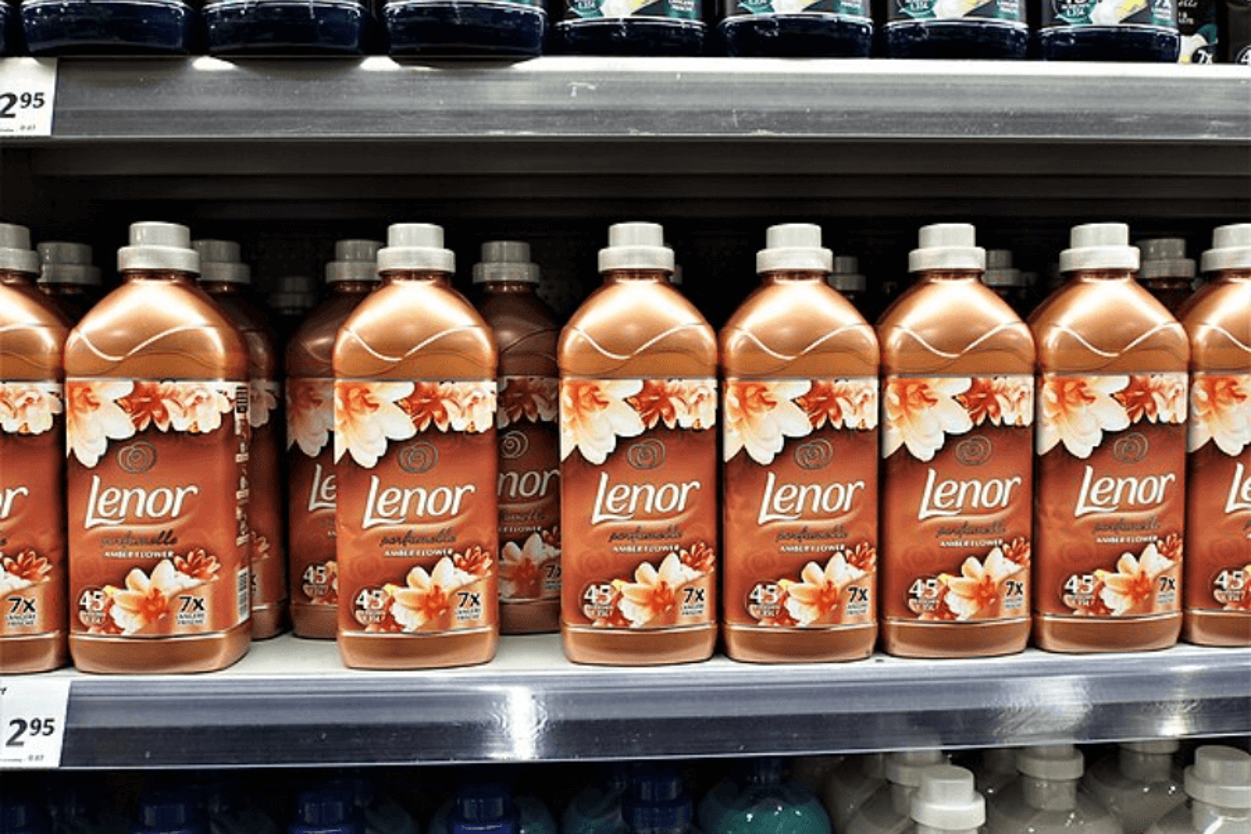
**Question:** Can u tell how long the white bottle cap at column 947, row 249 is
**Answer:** Based on the photo, the length of the white bottle cap at column 947, row 249 is estimated at 4.7 cm.

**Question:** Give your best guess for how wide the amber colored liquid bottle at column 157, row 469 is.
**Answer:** To grasp the amber colored liquid bottle at column 157, row 469, the gripper must open about 10.5 cm.

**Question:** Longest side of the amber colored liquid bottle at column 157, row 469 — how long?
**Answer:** Judging from the image, the amber colored liquid bottle at column 157, row 469 is about 26.8 cm long.

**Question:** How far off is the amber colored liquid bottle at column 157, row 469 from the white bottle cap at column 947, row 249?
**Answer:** The distance from the white bottle cap at column 947, row 249 to the amber colored liquid bottle at column 157, row 469 is 50.3 cm.

